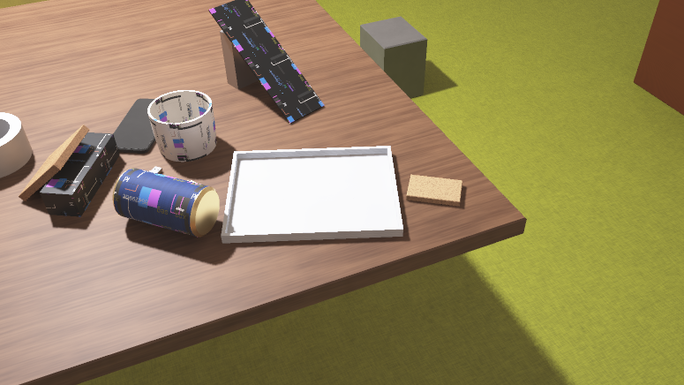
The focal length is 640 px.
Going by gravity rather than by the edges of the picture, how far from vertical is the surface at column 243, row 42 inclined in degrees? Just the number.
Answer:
56
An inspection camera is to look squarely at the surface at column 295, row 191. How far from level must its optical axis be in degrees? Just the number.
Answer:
90
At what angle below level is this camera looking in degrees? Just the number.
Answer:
40
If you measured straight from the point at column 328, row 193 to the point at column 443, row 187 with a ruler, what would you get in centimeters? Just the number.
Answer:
15.8
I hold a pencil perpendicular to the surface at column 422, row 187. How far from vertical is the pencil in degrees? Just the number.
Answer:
0
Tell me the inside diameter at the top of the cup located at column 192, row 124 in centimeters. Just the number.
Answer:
8.6
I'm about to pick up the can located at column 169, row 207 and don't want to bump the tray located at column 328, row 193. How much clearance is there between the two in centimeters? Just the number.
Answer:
0.8
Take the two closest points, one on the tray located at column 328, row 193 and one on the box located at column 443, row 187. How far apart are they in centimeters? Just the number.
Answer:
1.2
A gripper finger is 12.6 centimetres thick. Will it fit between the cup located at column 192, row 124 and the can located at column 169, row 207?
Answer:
no
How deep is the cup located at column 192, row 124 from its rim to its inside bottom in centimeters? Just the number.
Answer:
6.5
